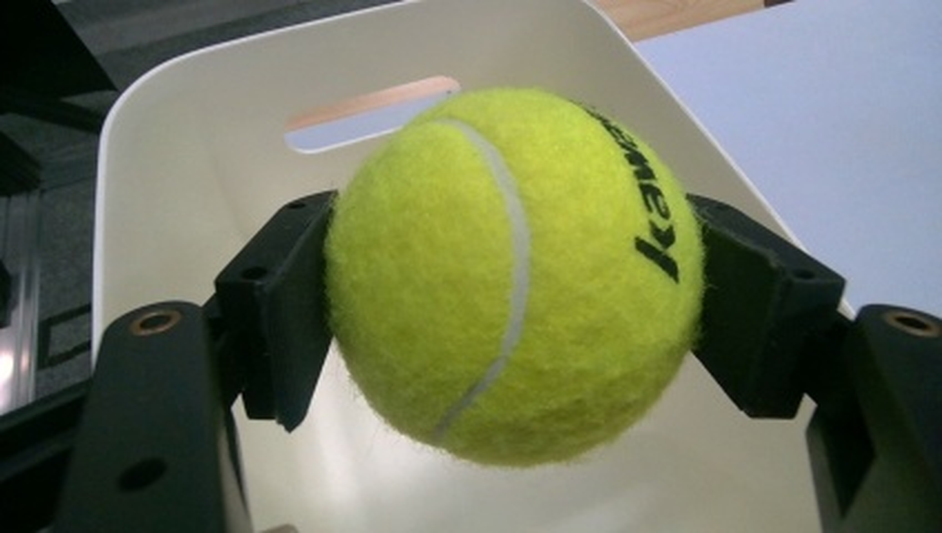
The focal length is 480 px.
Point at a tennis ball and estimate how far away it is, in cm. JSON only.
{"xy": [514, 249], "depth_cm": 7.2}
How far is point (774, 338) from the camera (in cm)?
7.9
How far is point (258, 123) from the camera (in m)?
0.203
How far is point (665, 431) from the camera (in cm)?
23.9
